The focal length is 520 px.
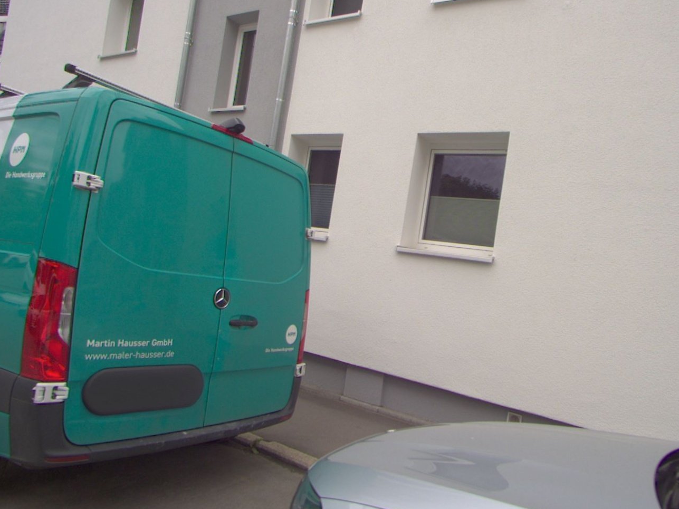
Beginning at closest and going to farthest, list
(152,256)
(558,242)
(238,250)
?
(152,256) → (238,250) → (558,242)

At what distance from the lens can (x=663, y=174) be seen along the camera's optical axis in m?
4.27

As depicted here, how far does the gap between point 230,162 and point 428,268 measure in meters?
2.79

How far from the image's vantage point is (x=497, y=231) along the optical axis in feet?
16.7

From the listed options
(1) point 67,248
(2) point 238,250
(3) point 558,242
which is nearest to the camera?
(1) point 67,248

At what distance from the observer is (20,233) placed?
294 cm

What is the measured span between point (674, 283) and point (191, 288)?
12.5 feet

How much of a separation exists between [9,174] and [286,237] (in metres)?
1.62

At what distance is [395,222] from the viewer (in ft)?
19.3

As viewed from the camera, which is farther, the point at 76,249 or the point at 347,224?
the point at 347,224

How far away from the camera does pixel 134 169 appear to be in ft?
9.64

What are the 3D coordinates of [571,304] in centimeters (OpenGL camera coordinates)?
(215, -44, -460)

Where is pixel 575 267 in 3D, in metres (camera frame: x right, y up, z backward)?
(2.19, -0.11, -4.62)

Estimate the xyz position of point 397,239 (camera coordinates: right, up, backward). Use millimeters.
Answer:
(656, 159, -5823)

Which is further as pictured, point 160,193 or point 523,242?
point 523,242

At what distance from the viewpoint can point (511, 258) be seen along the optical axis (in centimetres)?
499

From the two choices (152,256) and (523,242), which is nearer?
(152,256)

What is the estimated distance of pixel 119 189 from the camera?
2879mm

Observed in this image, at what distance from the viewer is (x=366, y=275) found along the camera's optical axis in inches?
236

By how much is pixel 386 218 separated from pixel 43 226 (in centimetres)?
376

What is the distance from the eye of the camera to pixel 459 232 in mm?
5740

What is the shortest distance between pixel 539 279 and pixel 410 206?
169 cm

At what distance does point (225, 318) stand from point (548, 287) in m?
3.03
